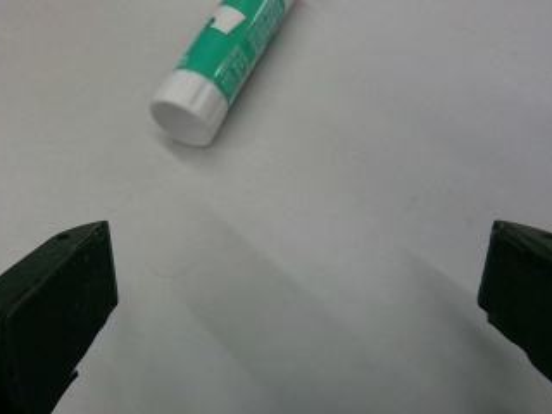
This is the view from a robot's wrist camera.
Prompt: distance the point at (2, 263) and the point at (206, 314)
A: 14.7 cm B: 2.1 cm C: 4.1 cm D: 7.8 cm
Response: D

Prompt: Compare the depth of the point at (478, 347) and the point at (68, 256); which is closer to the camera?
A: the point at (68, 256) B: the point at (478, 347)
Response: A

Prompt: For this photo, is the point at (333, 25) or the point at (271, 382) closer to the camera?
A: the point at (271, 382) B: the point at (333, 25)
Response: A

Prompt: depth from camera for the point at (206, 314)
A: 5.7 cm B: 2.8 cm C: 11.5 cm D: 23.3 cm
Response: C

